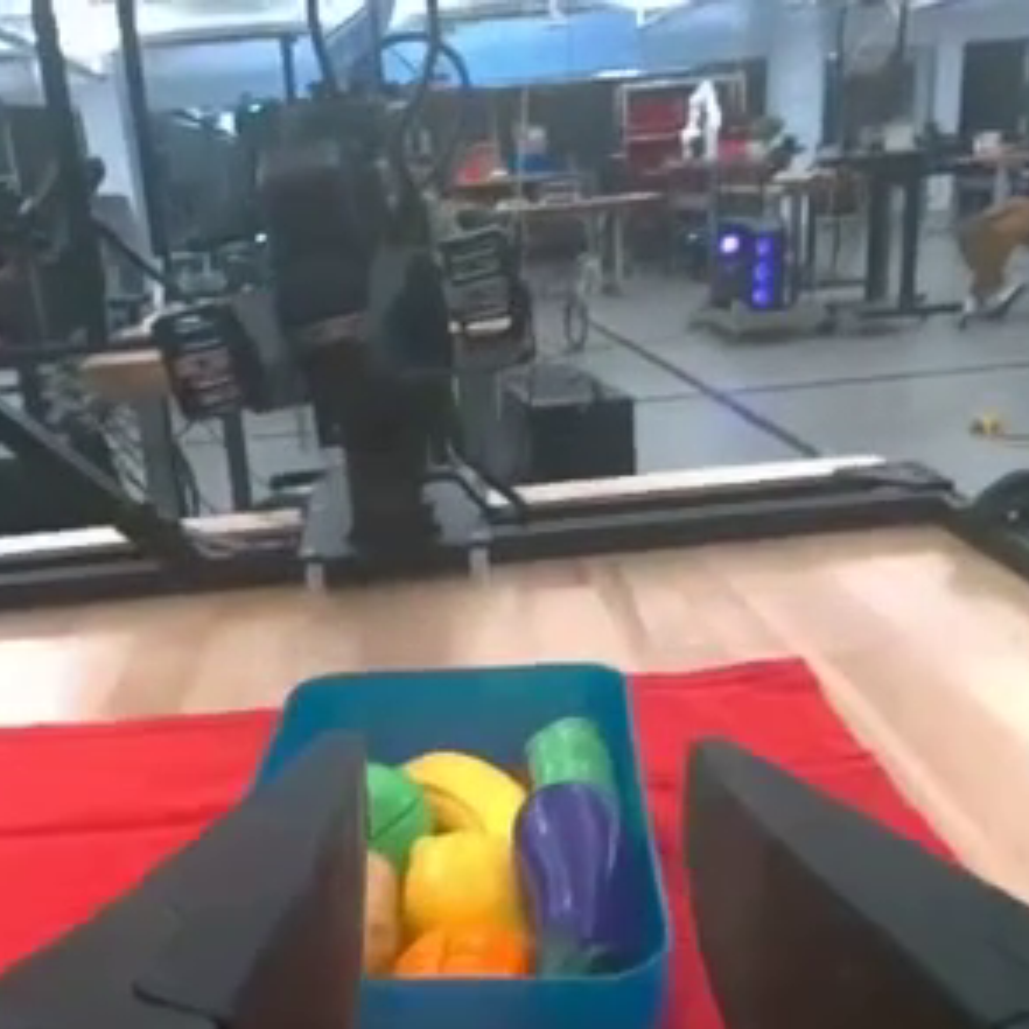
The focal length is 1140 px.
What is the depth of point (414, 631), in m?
0.66
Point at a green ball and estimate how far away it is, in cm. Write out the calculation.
Pixel: (397, 803)
Opposite edges: (399, 771), (399, 866)
Span in pixels = 866 - 771 = 95 px
Physical span: about 3.3 cm
Depth = focal length * physical span / span in pixels = 1140 * 3.3 / 95 = 39.6 cm
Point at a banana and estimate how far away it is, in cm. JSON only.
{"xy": [474, 799], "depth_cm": 40.8}
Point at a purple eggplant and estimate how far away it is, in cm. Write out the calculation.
Pixel: (568, 820)
Opposite edges: (519, 878), (614, 878)
Span in pixels = 614 - 519 = 95 px
Physical span: about 2.8 cm
Depth = focal length * physical span / span in pixels = 1140 * 2.8 / 95 = 33.6 cm
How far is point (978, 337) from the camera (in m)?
4.59
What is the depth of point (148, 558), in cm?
76.6
